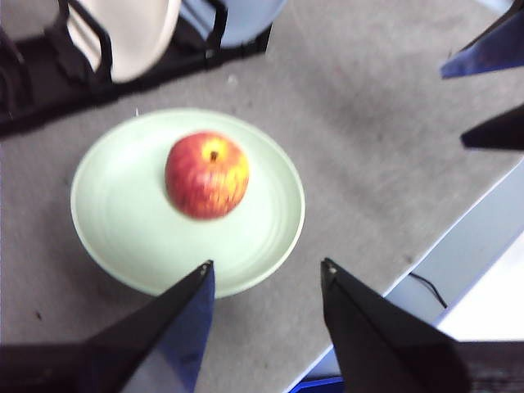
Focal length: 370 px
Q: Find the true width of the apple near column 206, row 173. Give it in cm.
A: Around 7.2 cm.
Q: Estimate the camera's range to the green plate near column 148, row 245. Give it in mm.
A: Around 315 mm.
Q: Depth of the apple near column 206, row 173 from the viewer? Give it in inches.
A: Around 12.0 in.
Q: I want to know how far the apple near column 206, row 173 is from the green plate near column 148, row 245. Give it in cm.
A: Around 7.9 cm.
